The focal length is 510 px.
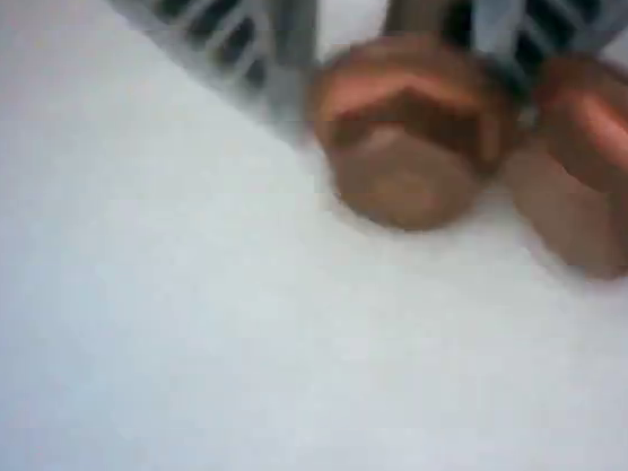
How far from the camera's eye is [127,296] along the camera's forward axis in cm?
14.7

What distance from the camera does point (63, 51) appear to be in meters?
0.12

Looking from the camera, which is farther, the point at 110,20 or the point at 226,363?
the point at 226,363

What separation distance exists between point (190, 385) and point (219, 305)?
0.03m

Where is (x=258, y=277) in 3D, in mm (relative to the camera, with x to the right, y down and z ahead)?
(-17, 13, 155)

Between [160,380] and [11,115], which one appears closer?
[11,115]

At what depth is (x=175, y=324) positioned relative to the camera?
155mm

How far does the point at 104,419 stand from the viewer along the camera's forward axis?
16.4 centimetres

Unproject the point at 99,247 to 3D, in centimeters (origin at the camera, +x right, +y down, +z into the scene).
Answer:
(-5.9, 0.3, 13.8)

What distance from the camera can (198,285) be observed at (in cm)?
15.1

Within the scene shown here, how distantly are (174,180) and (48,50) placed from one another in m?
0.04

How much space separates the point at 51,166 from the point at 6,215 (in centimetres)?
1.8

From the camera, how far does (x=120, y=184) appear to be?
132 millimetres

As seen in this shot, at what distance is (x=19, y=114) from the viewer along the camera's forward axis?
0.12 metres

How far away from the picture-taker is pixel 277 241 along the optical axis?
0.15 meters

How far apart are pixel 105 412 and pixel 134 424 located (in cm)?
1.1

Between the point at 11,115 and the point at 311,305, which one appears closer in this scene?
the point at 11,115
